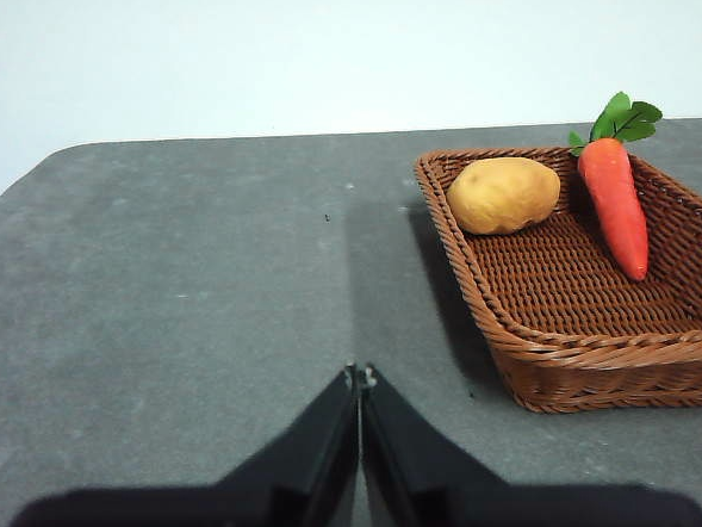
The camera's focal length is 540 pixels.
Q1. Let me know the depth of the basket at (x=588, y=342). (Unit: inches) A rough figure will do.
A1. It's 9 inches away.

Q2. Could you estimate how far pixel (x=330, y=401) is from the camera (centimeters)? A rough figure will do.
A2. The depth is 11 centimeters.

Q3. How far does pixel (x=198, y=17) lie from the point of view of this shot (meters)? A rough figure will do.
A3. The depth is 0.66 meters.

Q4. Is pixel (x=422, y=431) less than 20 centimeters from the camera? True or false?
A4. true

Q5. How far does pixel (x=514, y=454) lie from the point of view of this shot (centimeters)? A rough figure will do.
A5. Somewhere near 27 centimeters.

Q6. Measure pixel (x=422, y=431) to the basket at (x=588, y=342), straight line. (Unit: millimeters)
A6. Roughly 173 millimeters in a straight line.

